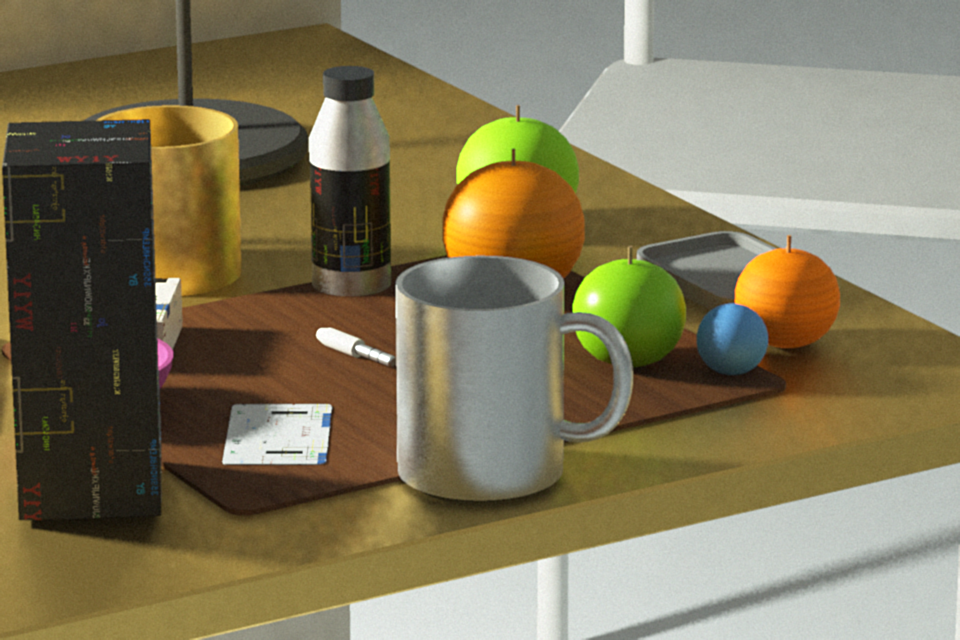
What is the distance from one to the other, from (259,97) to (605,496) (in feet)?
2.489

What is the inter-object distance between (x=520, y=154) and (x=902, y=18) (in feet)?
10.800

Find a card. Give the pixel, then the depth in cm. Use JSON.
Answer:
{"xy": [277, 434], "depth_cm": 201.7}

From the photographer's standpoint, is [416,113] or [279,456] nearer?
[279,456]

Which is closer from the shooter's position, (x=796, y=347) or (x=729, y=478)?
(x=729, y=478)

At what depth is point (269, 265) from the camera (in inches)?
90.16

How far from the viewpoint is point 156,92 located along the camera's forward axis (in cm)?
264.1

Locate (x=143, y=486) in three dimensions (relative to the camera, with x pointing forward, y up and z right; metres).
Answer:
(1.907, -0.084, -0.170)

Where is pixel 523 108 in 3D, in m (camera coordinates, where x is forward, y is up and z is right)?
(5.099, 0.286, 0.059)

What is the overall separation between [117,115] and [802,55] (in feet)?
10.344

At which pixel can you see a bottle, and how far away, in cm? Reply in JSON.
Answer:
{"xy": [350, 188], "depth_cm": 220.5}

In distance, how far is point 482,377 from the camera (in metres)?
1.910

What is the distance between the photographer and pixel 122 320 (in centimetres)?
187.6

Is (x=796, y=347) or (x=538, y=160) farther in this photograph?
(x=538, y=160)

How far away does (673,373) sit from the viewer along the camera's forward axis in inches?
82.88

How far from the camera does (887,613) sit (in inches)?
139.39

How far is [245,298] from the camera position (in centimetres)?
222.5

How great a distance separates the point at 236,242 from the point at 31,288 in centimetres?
40.1

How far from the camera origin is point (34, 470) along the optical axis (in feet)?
6.231
